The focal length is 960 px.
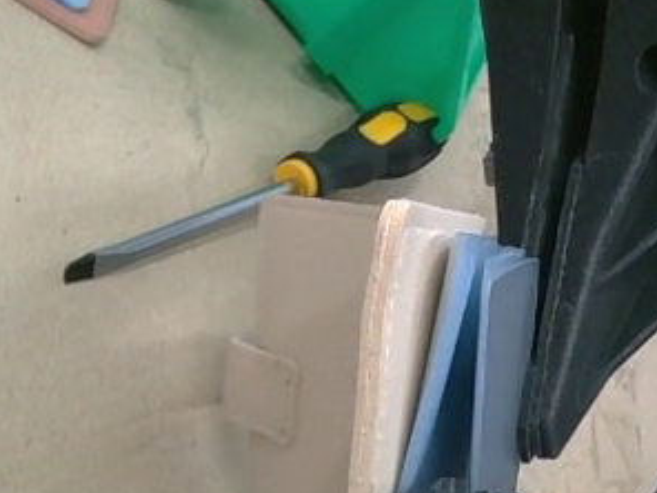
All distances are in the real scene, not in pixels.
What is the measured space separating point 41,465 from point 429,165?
246mm

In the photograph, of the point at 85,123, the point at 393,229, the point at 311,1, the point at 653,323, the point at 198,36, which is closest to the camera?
the point at 393,229

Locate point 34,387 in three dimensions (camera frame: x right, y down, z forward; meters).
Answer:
(-0.075, 0.038, 0.267)

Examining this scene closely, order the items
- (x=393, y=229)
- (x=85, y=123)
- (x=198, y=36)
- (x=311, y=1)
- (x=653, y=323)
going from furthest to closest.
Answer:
(x=311, y=1)
(x=198, y=36)
(x=85, y=123)
(x=653, y=323)
(x=393, y=229)

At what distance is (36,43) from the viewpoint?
1.057ft

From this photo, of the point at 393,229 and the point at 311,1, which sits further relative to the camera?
the point at 311,1

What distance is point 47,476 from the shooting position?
0.257 metres

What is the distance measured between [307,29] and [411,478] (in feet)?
0.967

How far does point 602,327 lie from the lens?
0.199 m

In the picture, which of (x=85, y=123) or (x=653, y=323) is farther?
(x=85, y=123)

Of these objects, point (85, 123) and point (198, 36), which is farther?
point (198, 36)

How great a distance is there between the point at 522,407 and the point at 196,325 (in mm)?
153

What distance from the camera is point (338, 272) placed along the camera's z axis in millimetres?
157

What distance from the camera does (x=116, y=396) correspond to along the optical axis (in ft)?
0.925

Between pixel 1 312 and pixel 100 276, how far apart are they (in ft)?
0.112

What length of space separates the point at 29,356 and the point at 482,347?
16.0 centimetres

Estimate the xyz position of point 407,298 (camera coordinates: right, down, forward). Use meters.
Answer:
(0.013, 0.008, 0.148)

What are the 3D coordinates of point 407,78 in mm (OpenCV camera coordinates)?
(34, -68, 404)

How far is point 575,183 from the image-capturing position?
19.1 cm

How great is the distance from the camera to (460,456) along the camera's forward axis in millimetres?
149

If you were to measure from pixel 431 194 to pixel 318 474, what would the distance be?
302 mm

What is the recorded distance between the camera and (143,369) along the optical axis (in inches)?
11.51

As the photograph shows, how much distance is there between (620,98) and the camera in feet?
0.617
